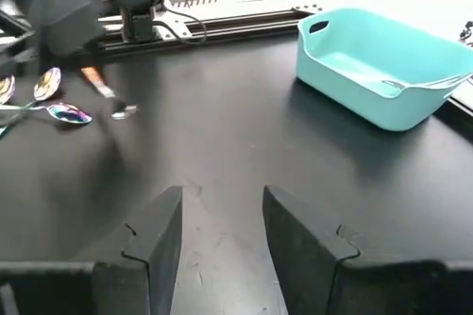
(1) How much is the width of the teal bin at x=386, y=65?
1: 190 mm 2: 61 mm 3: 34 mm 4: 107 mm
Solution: 1: 190 mm
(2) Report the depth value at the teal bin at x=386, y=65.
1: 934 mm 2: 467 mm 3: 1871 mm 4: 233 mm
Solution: 2: 467 mm
